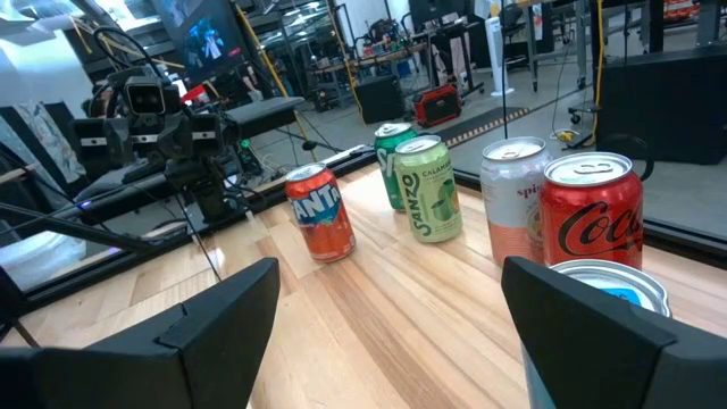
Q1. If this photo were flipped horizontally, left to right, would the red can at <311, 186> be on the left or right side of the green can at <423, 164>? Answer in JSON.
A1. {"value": "right"}

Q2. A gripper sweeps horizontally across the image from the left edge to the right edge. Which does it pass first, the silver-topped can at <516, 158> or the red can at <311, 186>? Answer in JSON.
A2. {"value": "the red can"}

